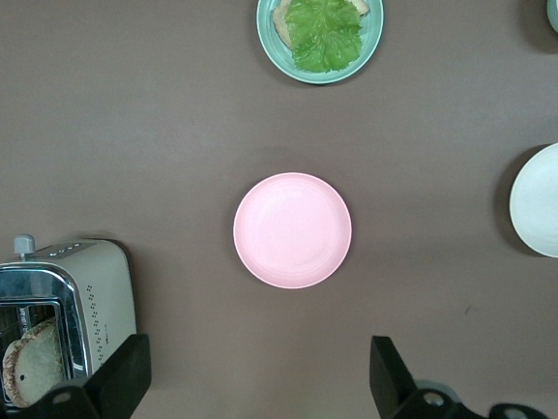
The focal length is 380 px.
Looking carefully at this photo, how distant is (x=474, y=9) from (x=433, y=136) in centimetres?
20.8

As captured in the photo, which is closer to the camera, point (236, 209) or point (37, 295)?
point (37, 295)

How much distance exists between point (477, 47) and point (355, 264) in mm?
409

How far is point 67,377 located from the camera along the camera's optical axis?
20.31 inches

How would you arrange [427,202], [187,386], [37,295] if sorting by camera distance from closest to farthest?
[37,295]
[427,202]
[187,386]

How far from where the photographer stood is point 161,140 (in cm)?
63.6

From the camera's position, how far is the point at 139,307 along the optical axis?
2.221ft

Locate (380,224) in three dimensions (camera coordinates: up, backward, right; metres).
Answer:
(-0.025, -0.647, 0.176)

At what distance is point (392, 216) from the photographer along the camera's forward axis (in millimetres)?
645

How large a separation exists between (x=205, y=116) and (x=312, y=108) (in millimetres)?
179

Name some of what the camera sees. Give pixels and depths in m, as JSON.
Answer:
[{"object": "pink plate", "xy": [291, 229], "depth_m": 0.650}]

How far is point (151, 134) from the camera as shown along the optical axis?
635mm

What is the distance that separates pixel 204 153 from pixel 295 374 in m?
0.432

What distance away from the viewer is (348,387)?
688 mm

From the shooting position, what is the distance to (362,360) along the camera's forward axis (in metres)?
0.680

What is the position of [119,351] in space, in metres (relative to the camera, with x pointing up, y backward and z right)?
(-0.051, -0.133, -0.057)

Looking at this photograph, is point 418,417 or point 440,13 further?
point 440,13

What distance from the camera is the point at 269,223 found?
2.129 feet
